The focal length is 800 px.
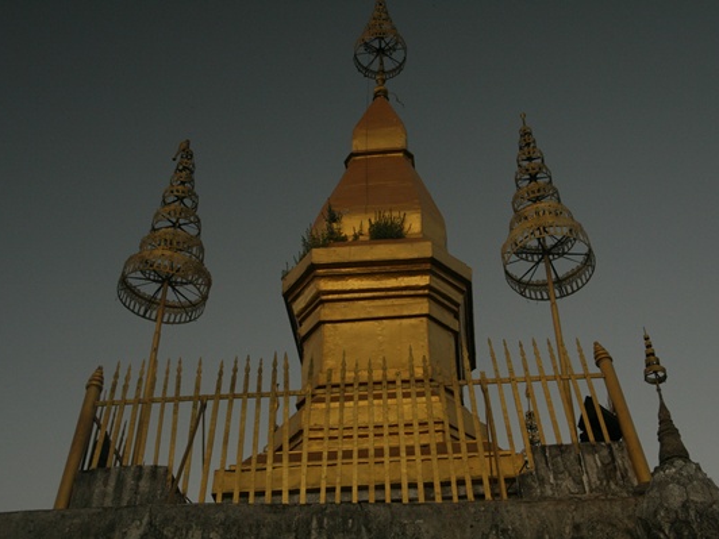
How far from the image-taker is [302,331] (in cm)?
1056

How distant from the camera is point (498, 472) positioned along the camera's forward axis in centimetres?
605

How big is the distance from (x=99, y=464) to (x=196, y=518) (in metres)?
1.69

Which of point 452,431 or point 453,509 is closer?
point 453,509

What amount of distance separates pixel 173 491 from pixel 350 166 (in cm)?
761

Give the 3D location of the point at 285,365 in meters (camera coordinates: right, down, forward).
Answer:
(-0.63, 0.82, 6.82)

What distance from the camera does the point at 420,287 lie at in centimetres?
1011

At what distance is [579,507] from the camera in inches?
202

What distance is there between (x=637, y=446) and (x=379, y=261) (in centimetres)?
472

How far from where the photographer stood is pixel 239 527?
5162 millimetres

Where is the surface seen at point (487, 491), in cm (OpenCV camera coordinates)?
(94, 163, 583)

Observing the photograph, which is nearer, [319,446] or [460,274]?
[319,446]

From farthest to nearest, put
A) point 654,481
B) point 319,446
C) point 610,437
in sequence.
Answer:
point 319,446
point 610,437
point 654,481

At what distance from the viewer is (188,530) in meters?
5.20

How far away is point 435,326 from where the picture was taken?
33.0 feet

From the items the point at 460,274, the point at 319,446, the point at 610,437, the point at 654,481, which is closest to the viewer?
the point at 654,481

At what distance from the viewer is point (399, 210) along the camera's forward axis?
1133cm

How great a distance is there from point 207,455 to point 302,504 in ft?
4.25

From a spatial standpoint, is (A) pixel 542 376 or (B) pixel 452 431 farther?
(B) pixel 452 431

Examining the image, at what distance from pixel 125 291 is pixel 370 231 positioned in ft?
13.9

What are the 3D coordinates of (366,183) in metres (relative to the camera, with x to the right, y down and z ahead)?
(0.11, -1.33, 12.18)

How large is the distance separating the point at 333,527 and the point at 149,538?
3.93 ft

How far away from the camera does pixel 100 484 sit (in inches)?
248
